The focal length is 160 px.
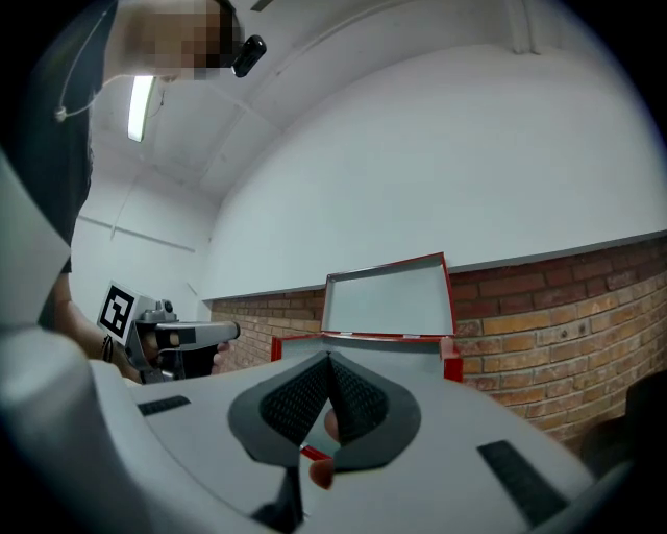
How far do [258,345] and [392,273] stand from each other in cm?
104.9

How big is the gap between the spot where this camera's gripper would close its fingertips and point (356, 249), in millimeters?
453

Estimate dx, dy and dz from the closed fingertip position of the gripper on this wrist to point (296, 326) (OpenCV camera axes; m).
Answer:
(-0.195, 0.267, 0.706)

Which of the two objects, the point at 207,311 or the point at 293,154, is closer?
the point at 293,154

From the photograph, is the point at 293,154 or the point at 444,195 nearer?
the point at 444,195

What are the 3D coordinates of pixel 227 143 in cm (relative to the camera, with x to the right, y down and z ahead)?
(-129.7, -152.4, 140.7)

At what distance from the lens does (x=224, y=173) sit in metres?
1.85

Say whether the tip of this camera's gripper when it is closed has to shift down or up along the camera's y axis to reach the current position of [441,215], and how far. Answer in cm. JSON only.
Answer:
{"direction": "up", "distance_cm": 20.4}

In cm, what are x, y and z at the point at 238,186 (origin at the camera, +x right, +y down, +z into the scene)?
(-132.0, -113.0, 183.7)

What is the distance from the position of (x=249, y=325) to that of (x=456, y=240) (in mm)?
1359

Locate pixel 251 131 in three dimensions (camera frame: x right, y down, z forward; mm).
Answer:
(-928, -1538, 1330)

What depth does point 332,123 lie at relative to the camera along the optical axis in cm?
83.9

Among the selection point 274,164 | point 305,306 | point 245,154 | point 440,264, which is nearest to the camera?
point 440,264

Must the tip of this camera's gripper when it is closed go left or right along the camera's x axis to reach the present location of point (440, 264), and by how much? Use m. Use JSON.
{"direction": "right", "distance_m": 0.273}

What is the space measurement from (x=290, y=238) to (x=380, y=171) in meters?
0.52

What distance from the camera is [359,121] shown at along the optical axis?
0.69m

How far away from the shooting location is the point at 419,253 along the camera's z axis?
0.41 metres

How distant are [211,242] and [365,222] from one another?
99.65 inches

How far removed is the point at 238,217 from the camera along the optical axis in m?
1.44

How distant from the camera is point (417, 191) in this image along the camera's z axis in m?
0.44

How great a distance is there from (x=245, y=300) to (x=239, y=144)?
1.84 m

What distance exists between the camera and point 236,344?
121.8 cm

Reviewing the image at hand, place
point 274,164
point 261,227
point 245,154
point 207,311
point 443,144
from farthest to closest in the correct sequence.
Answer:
point 207,311, point 245,154, point 274,164, point 261,227, point 443,144

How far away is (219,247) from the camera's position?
163.9cm

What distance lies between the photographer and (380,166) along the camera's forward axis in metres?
0.55

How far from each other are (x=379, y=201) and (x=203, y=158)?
2540 mm

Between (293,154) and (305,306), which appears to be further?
(293,154)
